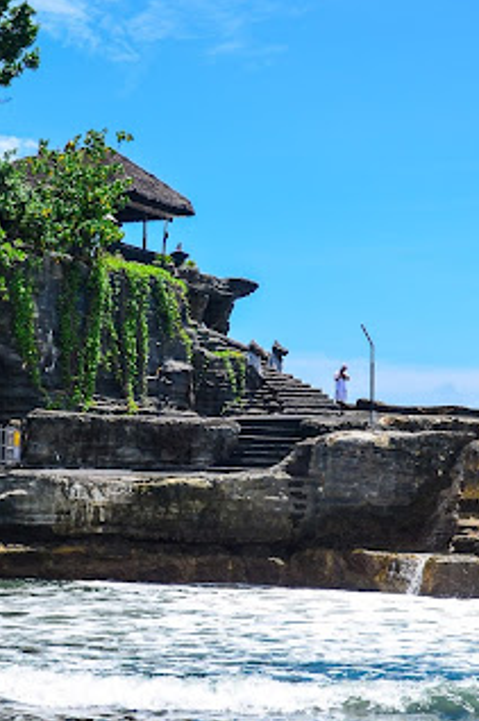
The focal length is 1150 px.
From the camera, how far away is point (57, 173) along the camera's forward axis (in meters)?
29.7

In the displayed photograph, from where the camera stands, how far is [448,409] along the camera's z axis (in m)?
29.8

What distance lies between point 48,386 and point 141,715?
1852 cm

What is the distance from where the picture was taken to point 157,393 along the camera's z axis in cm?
3069

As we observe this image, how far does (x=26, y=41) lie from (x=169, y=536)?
483 inches

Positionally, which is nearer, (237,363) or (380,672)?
(380,672)

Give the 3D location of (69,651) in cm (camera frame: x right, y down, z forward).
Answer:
(-192, 329, 1274)

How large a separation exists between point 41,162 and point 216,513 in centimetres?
1232

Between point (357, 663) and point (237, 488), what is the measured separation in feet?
32.5

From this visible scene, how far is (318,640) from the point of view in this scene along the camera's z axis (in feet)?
48.6

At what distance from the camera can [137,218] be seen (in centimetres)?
3854

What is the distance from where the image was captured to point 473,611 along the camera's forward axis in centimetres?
1993

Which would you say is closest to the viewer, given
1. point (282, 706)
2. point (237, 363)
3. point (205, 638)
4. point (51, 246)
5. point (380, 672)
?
point (282, 706)

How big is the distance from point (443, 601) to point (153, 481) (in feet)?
19.6

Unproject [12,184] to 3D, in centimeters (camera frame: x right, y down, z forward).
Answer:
(-546, -421, 2779)

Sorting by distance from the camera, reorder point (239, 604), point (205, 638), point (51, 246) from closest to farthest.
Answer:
point (205, 638) < point (239, 604) < point (51, 246)

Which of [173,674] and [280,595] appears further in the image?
[280,595]

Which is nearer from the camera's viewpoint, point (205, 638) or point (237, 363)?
point (205, 638)

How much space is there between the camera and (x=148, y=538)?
22.7 m

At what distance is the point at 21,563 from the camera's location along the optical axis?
22.8 m

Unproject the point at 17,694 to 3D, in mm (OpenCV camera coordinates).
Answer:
(-1975, 2975, 9978)

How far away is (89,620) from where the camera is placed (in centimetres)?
1600

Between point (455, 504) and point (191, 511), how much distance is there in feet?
18.0
